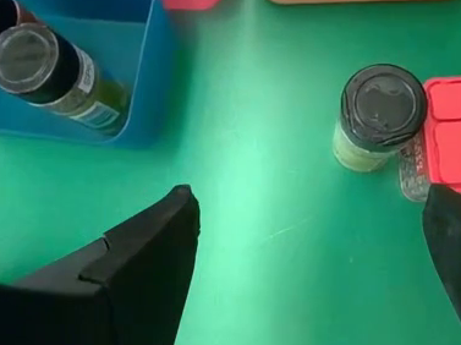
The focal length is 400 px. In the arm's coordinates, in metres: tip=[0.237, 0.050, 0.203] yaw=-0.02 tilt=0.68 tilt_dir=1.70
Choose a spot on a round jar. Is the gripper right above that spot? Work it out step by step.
Round jar: pixel (379, 115)
Where the gripper would land: (322, 248)
Gap right in the image ~ 0.034 m
Gap up in the image ~ 0.059 m
Image right, in the arm's axes = (cos(yaw), sin(yaw)) = (cos(-0.02), sin(-0.02)) = (1.000, -0.020)
Image up, in the arm's axes = (-sin(yaw), cos(yaw)) = (0.020, 1.000)
Move = gap right * image right + gap up * image up = 0.034 * (1.000, -0.020) + 0.059 * (0.020, 1.000) = (0.035, 0.058) m
New position = tip + move = (0.237, 0.050) + (0.035, 0.058) = (0.272, 0.108) m
Distance to move = sqrt(0.035**2 + 0.058**2) = 0.068 m
Lined up (within 0.02 m)? 0.068 >= 0.02, so no
